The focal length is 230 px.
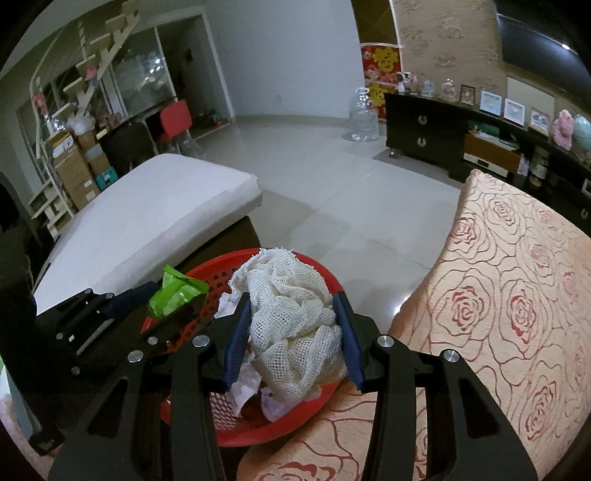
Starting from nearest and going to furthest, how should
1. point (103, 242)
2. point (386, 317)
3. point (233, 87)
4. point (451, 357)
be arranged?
point (451, 357), point (103, 242), point (386, 317), point (233, 87)

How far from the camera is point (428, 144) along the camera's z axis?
106.5cm

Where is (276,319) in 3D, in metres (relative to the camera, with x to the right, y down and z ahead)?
(-0.007, 0.031, 0.091)

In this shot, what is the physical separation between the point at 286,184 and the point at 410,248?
80.1 centimetres

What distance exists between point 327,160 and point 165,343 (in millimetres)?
1509

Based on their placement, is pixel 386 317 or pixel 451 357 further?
pixel 386 317

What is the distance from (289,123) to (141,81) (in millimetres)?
2291

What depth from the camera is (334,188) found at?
1.190 metres

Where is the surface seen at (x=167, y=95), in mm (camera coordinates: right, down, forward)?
(-1835, -2159, 2425)

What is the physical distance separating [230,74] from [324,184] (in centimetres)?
274.6

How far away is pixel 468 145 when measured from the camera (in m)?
0.899

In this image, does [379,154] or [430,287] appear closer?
[430,287]

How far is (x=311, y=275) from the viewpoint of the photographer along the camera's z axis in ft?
0.383

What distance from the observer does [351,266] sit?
799 mm

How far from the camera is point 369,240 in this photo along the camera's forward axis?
0.874 m

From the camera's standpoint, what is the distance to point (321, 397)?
0.122 metres

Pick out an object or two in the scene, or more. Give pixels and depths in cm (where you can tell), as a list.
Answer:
- bundled off-white net cloth [292,318]
- basket [281,429]: 10.7 cm
- rose-patterned peach cloth [510,303]

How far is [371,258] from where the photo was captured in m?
0.810
